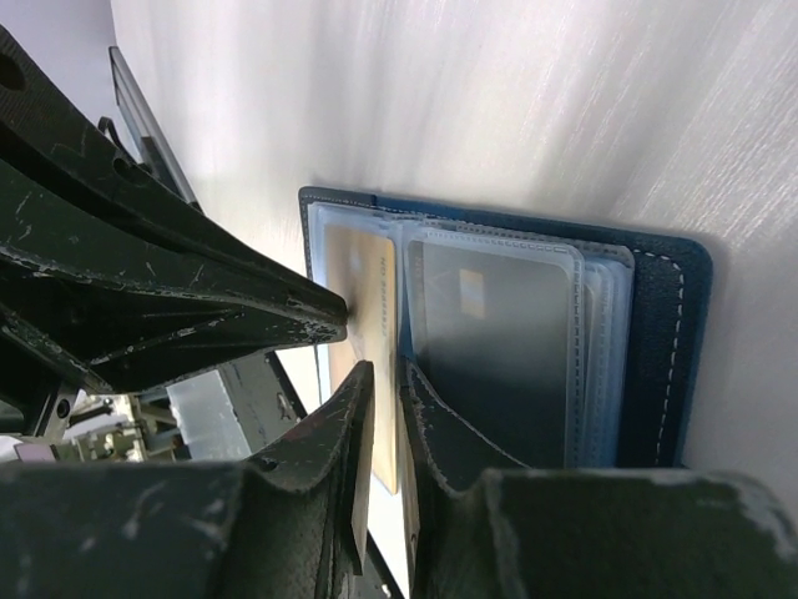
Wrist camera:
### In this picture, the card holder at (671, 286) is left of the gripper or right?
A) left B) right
B

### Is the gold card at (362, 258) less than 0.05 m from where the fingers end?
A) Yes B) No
A

